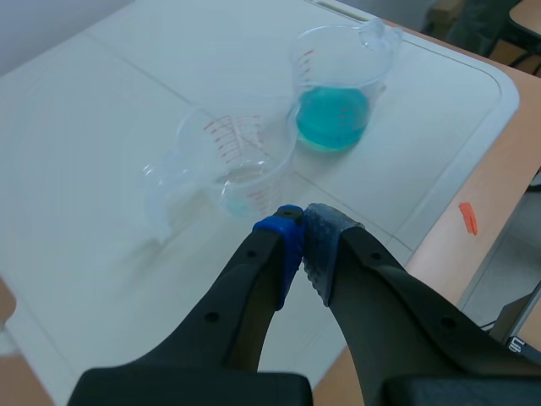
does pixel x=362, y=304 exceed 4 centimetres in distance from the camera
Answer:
Yes.
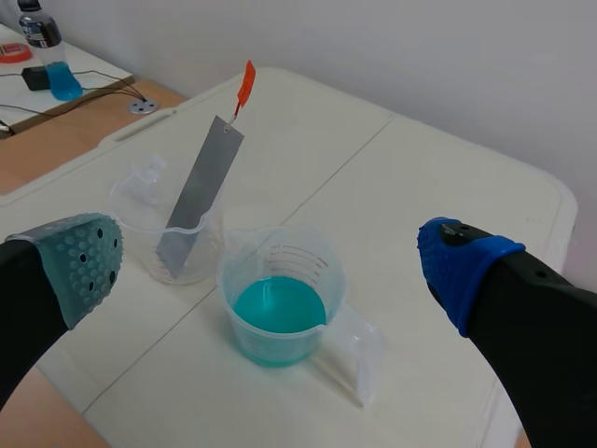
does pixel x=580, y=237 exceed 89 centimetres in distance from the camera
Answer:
No.
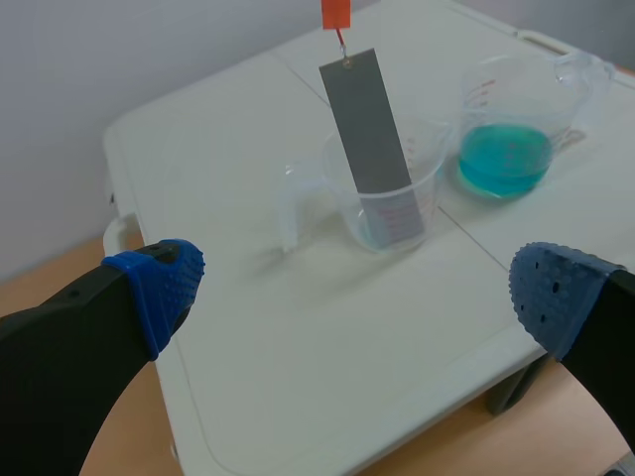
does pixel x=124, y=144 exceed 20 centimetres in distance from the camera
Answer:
Yes.
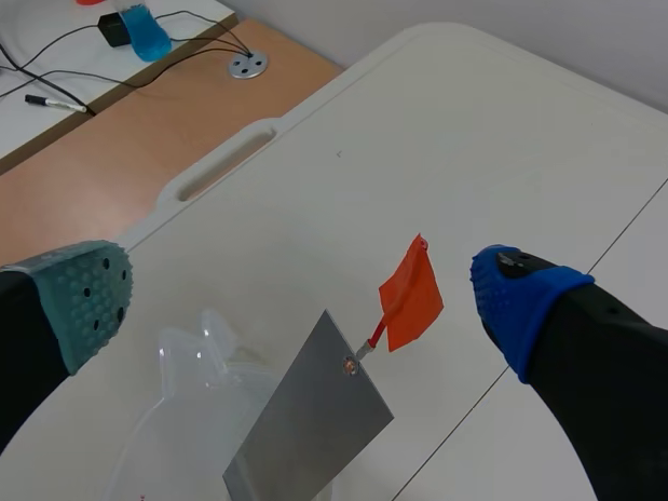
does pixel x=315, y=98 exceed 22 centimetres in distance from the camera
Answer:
Yes.
